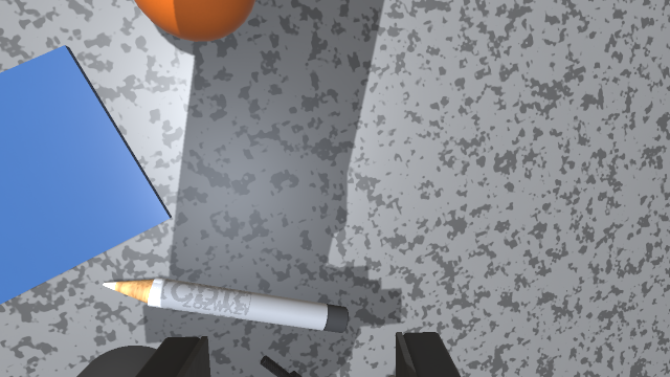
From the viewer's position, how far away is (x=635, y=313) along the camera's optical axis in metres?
0.29

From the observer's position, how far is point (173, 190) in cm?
20.8

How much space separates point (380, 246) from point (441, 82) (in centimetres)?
10.7

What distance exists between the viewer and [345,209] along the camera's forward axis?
230 mm

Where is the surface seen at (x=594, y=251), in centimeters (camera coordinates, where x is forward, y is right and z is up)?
(27.1, 18.4, -4.5)

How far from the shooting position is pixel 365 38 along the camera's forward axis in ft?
0.72

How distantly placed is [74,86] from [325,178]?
0.14 meters

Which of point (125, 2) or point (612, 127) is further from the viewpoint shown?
point (612, 127)

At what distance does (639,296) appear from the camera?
28.6 centimetres

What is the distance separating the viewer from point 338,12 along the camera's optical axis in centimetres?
21.3

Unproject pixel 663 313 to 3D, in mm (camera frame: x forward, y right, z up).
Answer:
(293, 251, -96)

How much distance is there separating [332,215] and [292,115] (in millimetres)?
63

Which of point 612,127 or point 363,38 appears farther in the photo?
point 612,127

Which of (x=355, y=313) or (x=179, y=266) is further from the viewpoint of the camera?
(x=355, y=313)

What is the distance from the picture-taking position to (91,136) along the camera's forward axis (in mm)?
192

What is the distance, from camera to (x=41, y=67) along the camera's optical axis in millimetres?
184

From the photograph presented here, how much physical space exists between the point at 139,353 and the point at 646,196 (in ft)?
1.14
